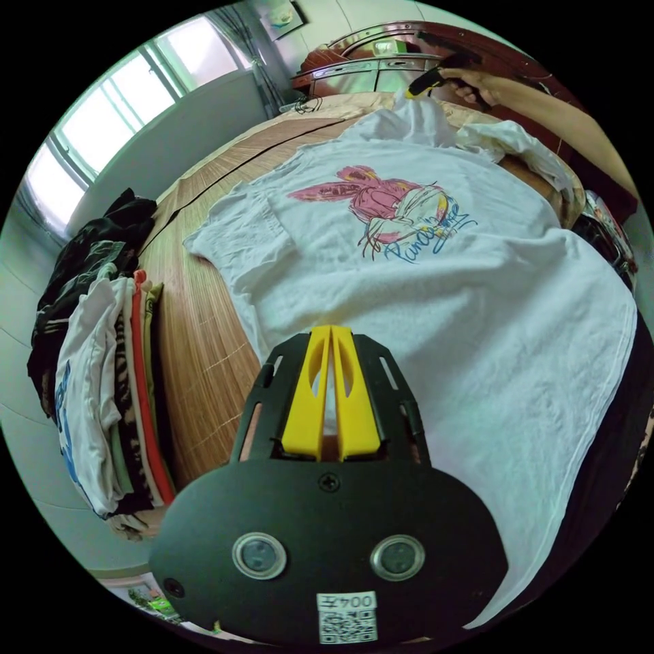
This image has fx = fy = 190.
Query: Estimate the real-world distance between the point at (159,319) and the point at (307,297).
Result: 351 millimetres.
Query: What's the length of the vector from the point at (226,221) to the point at (490,257)?
Result: 482 millimetres.
Query: Is the point at (438,435) farther from the camera than the point at (183,421), or is it the other way around?
Result: The point at (183,421).
Query: Find the distance between the point at (159,319) and the camera.
Result: 316 millimetres.
Query: Where along the depth axis is the point at (296,302), counting from the camera?
Result: 229 millimetres.
